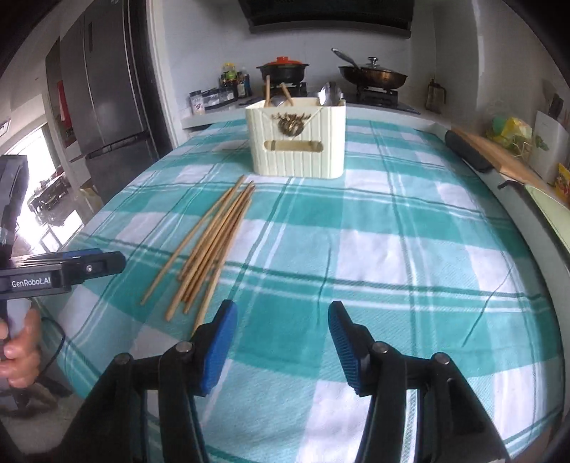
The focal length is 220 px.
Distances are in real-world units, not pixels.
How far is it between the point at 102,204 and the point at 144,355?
5.908 feet

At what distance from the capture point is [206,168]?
0.432 meters

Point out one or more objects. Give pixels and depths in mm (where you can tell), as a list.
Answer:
- wooden cutting board [499, 156]
- red-lidded pot [283, 69]: 741 mm
- cream holder box [297, 137]: 307 mm
- teal checked cloth [392, 249]: 228 mm
- lidded wok [372, 76]: 630 mm
- grey fridge [106, 99]

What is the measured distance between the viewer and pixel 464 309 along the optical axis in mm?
159

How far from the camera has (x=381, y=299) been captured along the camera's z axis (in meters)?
0.186

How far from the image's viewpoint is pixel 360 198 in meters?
0.303

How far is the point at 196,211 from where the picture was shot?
1.034 feet

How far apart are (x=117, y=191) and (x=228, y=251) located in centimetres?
141.2

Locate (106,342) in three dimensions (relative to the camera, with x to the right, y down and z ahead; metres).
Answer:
(-0.188, 0.103, 0.162)

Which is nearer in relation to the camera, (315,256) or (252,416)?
(252,416)

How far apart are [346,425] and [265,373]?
74 mm

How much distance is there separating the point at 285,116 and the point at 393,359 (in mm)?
324

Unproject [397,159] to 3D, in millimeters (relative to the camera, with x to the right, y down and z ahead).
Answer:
(255, -193, 407)

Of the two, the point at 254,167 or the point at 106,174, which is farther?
the point at 106,174

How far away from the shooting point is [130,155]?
0.895 m

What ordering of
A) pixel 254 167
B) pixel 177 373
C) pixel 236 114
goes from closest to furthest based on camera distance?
pixel 177 373, pixel 254 167, pixel 236 114

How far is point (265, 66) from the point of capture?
0.749 meters

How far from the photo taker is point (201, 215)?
0.306m
